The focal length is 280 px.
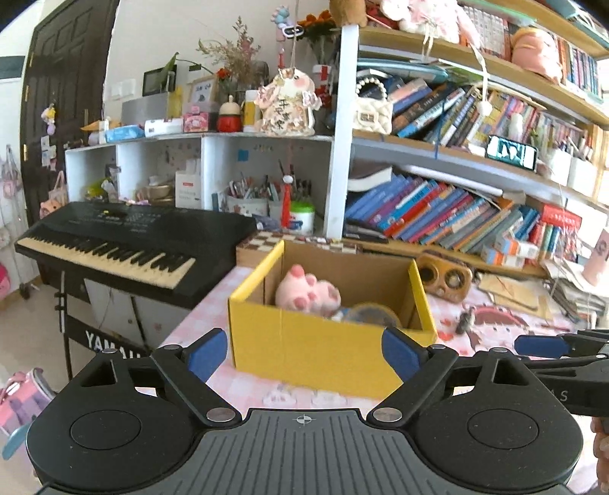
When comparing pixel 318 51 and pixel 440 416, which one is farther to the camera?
pixel 318 51

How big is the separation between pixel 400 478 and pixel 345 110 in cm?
70.8

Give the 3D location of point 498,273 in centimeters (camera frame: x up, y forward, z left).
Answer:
(-3.2, 72.2, -58.6)

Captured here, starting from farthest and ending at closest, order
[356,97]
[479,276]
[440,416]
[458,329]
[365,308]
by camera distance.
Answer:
[479,276] > [356,97] > [458,329] > [365,308] > [440,416]

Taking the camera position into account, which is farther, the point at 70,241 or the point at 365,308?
the point at 70,241

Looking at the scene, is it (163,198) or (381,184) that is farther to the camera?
(163,198)

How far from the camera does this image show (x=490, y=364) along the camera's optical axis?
0.241 ft

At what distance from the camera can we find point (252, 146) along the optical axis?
0.991 meters

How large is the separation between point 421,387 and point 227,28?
1.225 metres

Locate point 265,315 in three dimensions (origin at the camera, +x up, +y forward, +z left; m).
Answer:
(-0.059, 0.316, 0.045)

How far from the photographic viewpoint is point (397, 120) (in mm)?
662

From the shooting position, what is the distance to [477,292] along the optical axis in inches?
24.96

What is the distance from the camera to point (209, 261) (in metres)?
0.619

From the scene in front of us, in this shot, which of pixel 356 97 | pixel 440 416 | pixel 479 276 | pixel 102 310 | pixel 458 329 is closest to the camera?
pixel 440 416

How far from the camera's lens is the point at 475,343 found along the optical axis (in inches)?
17.65

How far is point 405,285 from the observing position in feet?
1.590

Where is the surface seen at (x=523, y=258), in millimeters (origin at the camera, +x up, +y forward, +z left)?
(15, 690, -674)

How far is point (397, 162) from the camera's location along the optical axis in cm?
84.4

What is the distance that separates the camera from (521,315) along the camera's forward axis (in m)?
0.535

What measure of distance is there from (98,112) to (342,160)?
1323 millimetres

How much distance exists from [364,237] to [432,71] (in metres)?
0.492

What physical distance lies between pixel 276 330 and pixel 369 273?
23.5 cm

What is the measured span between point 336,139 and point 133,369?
2.206 ft
